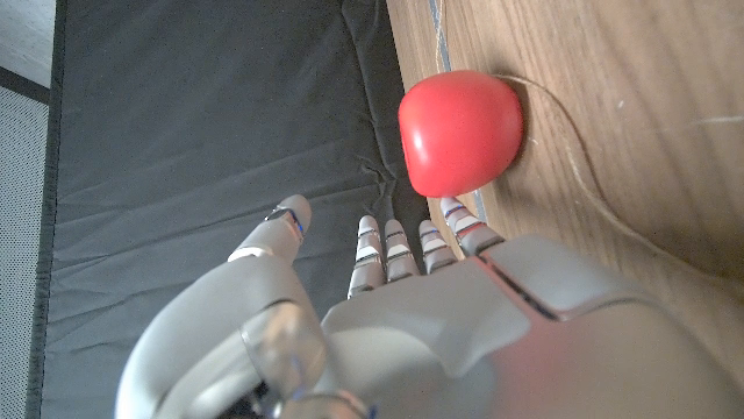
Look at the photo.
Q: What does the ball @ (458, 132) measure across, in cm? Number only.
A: 7.0
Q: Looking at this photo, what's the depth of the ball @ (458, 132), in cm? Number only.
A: 14.1
